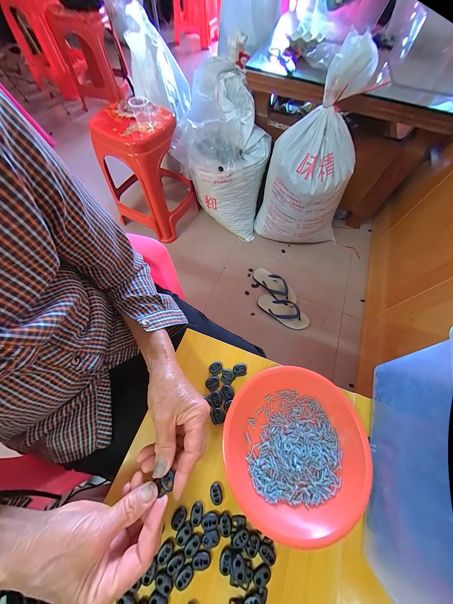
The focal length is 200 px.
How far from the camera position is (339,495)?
0.852ft

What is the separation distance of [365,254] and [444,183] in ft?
1.446

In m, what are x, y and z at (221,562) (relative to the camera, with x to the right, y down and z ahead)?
(-0.006, 0.307, 0.236)

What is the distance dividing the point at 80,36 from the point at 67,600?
221.1cm

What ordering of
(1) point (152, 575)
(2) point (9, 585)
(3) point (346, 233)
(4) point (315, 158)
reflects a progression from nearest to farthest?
1. (2) point (9, 585)
2. (1) point (152, 575)
3. (4) point (315, 158)
4. (3) point (346, 233)

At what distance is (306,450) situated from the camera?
28.1cm

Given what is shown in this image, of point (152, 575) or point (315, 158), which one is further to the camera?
point (315, 158)

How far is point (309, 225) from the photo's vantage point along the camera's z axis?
85.7 cm

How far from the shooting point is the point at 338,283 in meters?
0.931

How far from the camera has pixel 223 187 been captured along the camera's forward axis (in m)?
0.843

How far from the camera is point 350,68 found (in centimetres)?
50.3

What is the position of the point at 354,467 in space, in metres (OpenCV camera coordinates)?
(0.172, 0.223, 0.270)

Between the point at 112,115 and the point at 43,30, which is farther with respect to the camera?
the point at 43,30

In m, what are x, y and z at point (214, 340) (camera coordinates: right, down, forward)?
(-0.022, 0.067, 0.349)

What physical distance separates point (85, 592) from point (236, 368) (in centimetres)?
24.9

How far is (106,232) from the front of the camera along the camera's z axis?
28.1 cm

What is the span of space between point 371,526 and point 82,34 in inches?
91.59

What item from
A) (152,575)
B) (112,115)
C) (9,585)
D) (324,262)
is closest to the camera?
(9,585)

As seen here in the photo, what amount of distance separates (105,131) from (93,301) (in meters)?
0.754

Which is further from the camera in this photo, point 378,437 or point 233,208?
point 233,208

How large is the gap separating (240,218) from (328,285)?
528 millimetres

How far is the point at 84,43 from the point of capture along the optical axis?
122.6cm

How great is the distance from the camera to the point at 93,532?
18.0cm
